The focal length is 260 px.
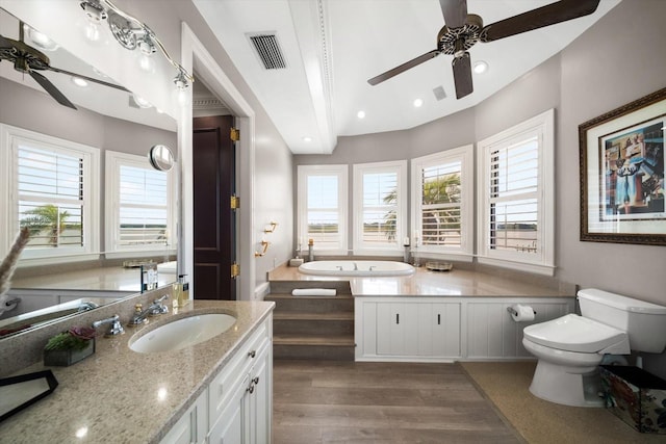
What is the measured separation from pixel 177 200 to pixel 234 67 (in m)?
1.35

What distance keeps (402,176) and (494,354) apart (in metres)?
2.73

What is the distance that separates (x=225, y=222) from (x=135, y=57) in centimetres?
148

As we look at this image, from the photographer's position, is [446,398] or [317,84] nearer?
[446,398]

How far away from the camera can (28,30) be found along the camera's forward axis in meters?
0.79

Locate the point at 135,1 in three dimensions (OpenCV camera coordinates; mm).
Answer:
(-906, -1014, 1193)

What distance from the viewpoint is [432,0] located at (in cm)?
216

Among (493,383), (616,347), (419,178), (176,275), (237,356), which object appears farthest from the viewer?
(419,178)

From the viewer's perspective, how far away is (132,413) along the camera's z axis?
59 centimetres

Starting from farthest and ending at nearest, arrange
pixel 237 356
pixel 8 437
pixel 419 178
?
pixel 419 178
pixel 237 356
pixel 8 437

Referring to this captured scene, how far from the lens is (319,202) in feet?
15.1

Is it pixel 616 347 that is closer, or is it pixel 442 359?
pixel 616 347

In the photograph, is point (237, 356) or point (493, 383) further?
point (493, 383)

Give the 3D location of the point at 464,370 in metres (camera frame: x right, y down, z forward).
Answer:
(1.18, 1.33, 2.33)

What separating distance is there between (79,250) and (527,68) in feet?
12.8

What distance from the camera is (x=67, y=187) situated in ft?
2.89

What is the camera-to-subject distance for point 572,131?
2396 mm

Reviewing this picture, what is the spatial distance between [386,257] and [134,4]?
393cm

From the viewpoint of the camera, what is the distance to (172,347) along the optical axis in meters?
1.21

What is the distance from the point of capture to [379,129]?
429 centimetres

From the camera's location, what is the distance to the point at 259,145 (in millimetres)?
2807

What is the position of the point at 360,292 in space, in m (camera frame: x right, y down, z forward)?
(0.27, 0.70, 2.58)

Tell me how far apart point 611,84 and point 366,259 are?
3301 mm
